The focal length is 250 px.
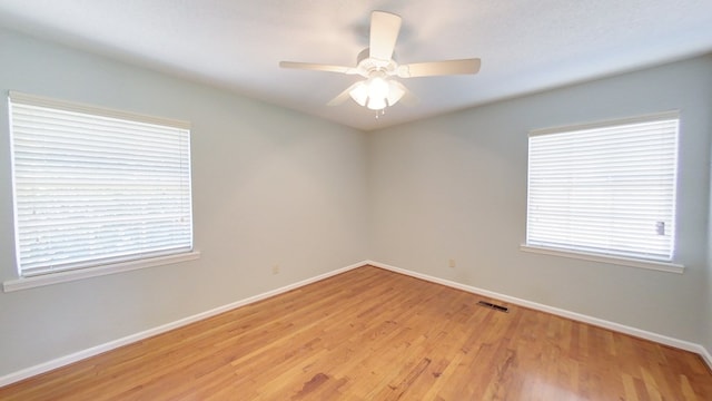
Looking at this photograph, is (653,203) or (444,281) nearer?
(653,203)

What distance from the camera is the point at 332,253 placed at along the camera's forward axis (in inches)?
153

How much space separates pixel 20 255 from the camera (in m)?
1.74

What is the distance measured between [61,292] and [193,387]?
1248 millimetres

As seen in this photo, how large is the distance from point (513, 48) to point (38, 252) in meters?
3.77

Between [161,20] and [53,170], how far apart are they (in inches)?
54.1

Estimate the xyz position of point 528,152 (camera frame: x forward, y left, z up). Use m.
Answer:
(2.81, -1.93, 0.54)

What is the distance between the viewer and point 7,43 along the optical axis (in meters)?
1.69

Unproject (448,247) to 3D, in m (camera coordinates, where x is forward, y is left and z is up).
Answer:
(3.48, -1.29, -0.65)

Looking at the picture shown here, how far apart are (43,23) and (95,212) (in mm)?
1290

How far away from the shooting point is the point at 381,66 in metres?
1.63

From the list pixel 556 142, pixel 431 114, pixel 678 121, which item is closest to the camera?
pixel 678 121

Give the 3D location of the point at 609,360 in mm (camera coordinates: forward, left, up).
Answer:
(1955, -1966, -1240)

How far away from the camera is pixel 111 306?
81.7 inches

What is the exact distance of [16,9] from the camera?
1486mm

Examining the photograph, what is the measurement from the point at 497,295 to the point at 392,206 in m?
1.90

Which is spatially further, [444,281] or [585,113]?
[444,281]

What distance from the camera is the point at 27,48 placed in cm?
175

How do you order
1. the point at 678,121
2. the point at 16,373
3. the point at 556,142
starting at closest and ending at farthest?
the point at 16,373 → the point at 678,121 → the point at 556,142

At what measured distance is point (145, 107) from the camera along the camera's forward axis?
2.21 m

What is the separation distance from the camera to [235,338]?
2.25 meters

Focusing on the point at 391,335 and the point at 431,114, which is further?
the point at 431,114

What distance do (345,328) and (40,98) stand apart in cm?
296
